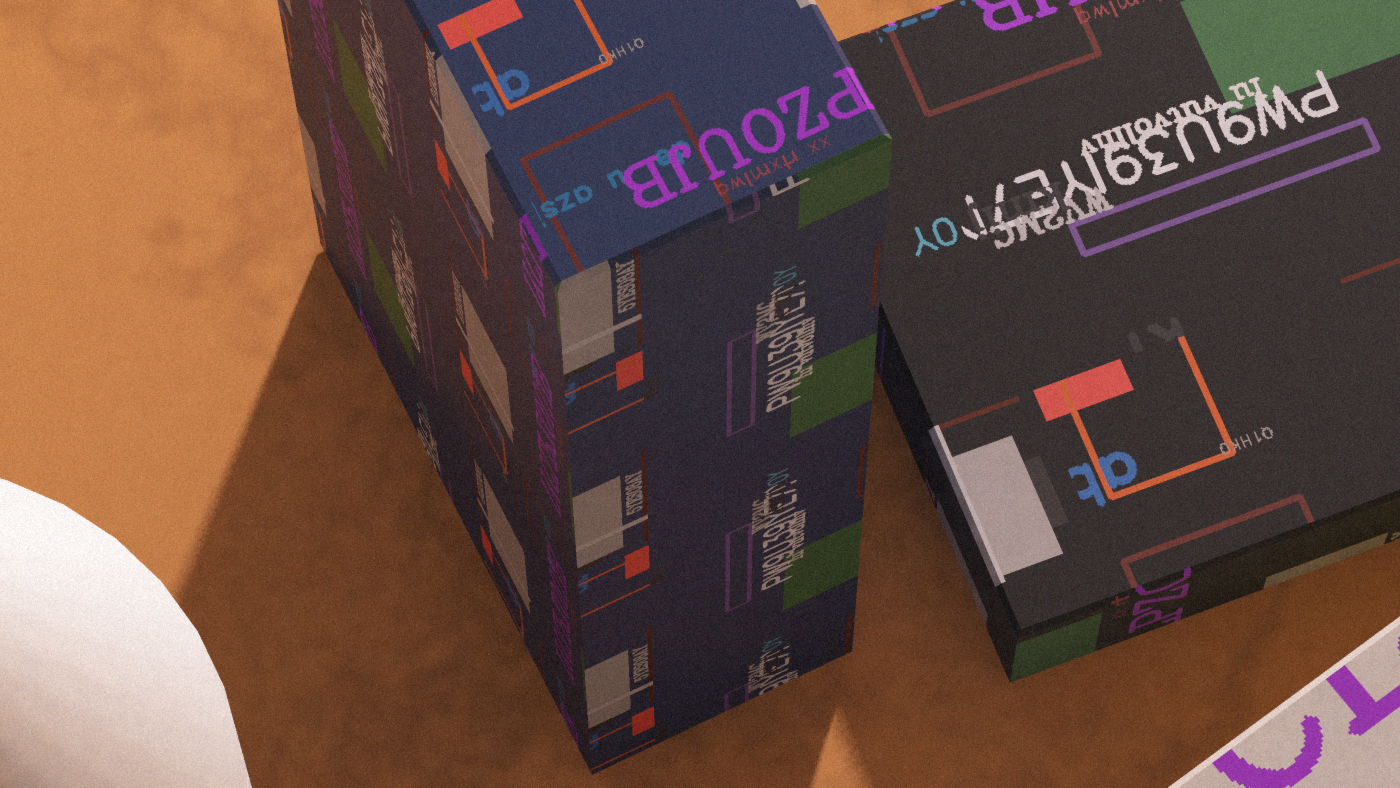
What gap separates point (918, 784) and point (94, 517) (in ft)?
0.396

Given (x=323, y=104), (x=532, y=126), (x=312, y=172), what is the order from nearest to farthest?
(x=532, y=126), (x=323, y=104), (x=312, y=172)

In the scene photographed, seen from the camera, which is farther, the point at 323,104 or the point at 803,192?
the point at 323,104

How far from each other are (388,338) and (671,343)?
0.458ft

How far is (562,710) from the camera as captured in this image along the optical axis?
0.724 m

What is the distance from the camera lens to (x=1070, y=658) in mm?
730

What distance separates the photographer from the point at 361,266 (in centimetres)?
71.9

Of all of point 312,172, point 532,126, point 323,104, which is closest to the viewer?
point 532,126

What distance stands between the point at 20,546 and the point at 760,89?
0.343 ft

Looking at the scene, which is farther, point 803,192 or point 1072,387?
point 1072,387

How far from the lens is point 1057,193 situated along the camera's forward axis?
73.4cm

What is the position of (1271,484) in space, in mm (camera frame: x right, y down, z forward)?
(77, 12, 719)

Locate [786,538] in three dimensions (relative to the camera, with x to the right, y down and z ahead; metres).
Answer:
(0.011, 0.018, 0.673)

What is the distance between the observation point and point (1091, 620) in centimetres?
71.7

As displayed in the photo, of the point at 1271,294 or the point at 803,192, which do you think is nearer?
the point at 803,192

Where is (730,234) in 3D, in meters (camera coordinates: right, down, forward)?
(0.003, -0.017, 0.571)

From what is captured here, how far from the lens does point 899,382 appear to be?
0.731m

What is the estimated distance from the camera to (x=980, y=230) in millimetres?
732

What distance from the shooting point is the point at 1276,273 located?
2.394ft

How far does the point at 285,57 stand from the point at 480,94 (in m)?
0.198

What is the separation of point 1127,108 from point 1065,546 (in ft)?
0.215

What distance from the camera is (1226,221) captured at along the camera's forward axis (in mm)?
733

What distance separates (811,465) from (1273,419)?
0.095m
